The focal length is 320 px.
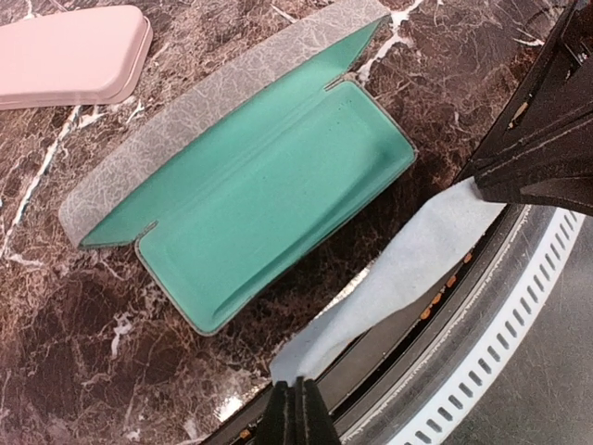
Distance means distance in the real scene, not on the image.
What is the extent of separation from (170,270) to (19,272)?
0.397 feet

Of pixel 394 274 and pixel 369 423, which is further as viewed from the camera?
pixel 369 423

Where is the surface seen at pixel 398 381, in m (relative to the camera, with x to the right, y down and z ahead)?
(0.069, 0.098, 0.174)

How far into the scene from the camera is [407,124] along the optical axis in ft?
0.639

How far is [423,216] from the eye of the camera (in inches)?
4.35

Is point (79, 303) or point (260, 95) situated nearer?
point (260, 95)

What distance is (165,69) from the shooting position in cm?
18.6

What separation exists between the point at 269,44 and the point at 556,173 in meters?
0.108

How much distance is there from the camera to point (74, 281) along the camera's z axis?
0.166 metres

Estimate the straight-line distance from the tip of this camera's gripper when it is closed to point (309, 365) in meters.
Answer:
0.010

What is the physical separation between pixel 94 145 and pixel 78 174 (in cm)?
2.2

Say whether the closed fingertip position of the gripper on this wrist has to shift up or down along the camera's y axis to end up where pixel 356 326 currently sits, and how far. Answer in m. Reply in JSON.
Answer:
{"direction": "up", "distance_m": 0.019}

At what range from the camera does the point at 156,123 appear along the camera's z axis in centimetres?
9.6

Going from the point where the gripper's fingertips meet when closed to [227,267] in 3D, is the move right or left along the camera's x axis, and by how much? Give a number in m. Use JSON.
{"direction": "left", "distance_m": 0.036}

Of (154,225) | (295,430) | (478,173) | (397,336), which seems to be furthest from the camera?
(397,336)

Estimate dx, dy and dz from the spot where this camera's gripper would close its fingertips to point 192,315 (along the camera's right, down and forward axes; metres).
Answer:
(-0.053, -0.006, 0.064)

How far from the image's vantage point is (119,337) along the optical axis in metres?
0.165

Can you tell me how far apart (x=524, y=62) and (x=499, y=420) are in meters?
0.311

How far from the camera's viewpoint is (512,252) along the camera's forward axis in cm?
18.9

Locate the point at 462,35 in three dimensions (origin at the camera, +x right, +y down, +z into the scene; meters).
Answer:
(0.149, -0.160, 0.210)

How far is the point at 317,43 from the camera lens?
4.14 inches

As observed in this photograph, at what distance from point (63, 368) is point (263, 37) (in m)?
0.262

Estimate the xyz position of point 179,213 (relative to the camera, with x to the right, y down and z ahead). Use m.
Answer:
(-0.060, -0.005, 0.169)

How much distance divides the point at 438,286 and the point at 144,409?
0.203m

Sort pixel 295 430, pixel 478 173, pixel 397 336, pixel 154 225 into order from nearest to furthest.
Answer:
pixel 295 430
pixel 478 173
pixel 154 225
pixel 397 336

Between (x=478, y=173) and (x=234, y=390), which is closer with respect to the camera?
(x=478, y=173)

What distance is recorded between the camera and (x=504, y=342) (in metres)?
0.181
